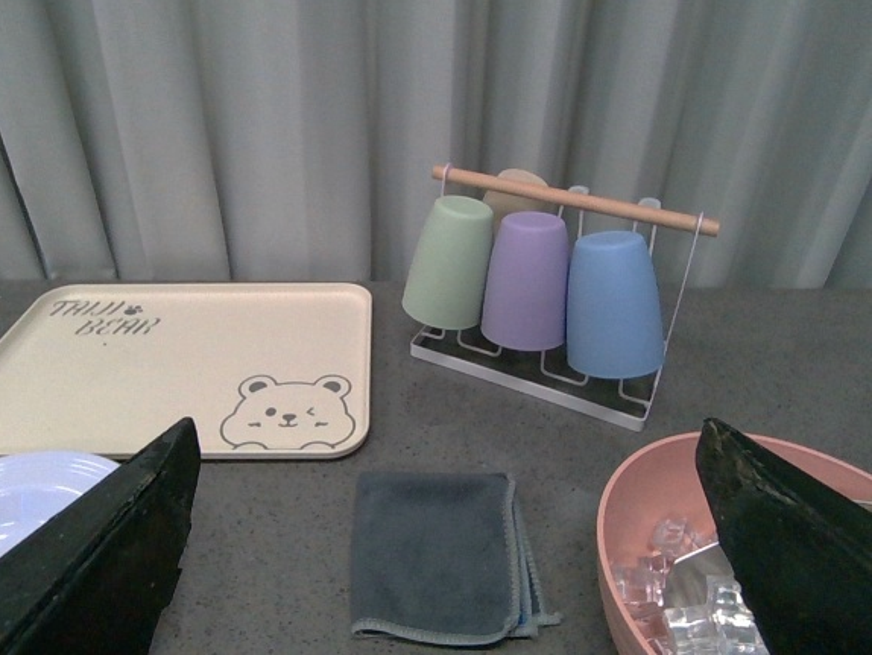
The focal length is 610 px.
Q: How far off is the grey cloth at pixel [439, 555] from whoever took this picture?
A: 15.9 inches
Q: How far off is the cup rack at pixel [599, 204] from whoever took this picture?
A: 19.8 inches
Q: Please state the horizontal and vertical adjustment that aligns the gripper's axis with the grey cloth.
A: Right by 1.1 inches / down by 11.1 inches
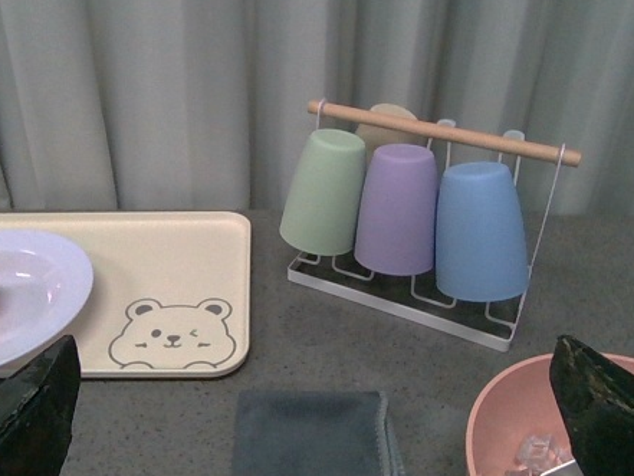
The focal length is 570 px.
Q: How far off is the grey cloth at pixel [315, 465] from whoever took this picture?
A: 16.1 inches
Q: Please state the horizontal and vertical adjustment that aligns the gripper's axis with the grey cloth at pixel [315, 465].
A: Right by 1.3 inches / down by 11.3 inches
